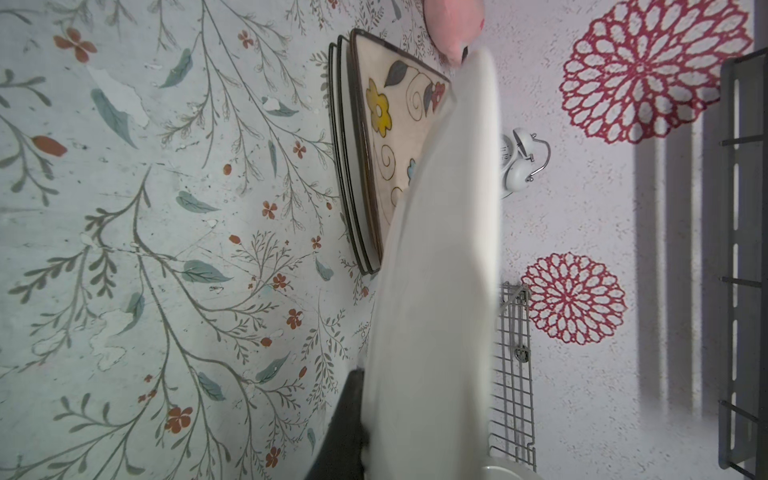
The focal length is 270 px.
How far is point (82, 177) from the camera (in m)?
0.144
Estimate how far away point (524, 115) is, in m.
0.526
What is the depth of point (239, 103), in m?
0.210
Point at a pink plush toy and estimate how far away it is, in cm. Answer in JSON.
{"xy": [454, 19], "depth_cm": 39.9}
